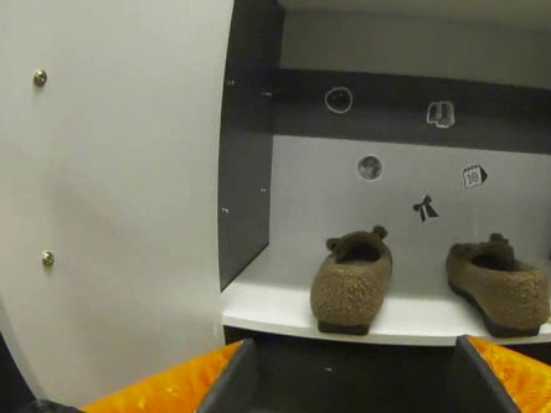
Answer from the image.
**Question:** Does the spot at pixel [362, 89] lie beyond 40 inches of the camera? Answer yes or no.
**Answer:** no

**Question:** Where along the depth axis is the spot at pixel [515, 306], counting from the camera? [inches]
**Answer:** It's about 11.5 inches away.

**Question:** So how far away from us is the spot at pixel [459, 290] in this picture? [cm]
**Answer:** Estimated at 43.4 centimetres.

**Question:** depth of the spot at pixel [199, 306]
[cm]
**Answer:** It's 36.5 centimetres away.

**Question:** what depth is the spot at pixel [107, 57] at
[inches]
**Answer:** Around 8.0 inches.

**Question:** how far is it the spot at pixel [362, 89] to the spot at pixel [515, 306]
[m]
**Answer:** About 0.423 metres apart.

